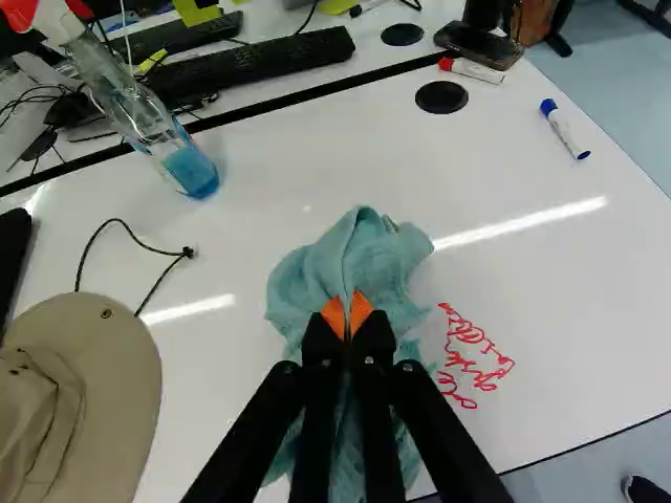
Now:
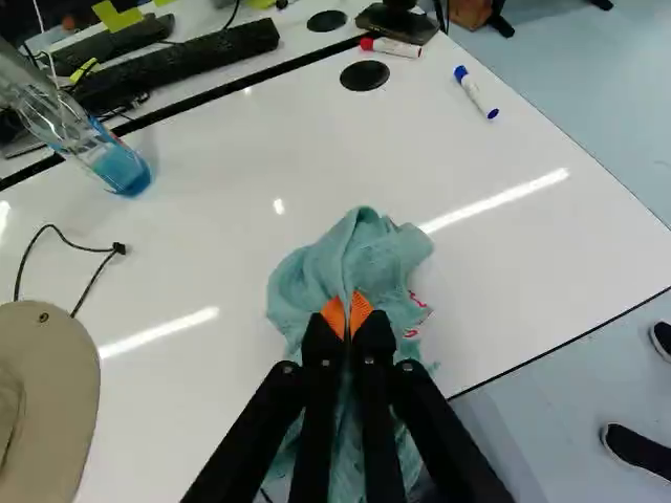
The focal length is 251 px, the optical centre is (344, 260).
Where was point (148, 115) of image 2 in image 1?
[219, 116]
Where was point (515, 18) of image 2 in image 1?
[573, 37]
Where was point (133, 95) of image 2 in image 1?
[203, 94]
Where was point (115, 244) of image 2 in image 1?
[185, 249]
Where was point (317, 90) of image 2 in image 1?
[390, 107]
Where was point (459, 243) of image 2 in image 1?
[544, 294]
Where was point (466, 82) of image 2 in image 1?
[554, 117]
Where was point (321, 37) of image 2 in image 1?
[396, 51]
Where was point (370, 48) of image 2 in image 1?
[449, 69]
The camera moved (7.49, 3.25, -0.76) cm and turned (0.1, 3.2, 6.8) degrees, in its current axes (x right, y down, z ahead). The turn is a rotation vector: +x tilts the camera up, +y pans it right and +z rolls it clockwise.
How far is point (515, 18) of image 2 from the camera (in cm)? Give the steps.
In image 1: (573, 37)
Lens distortion: too large to triangulate
Depth by eye: about 173.6 cm
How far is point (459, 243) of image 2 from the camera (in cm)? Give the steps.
In image 1: (544, 294)
Lens distortion: small
Without the rotation = (544, 294) rotated by (-0.1, -3.2, -6.8) degrees = (525, 271)
Shift in x = 525 - 459 = 66 px
Pixels from centre = 525 - 344 = 181 px
Depth = (focal length * move right - pixels from centre * move ahead) / shift = (251 * 7.49 - 181 * (-0.76)) / 66 = (1879.99 - (-137.56)) / 66 = 2017.55 / 66 = 30.6 cm
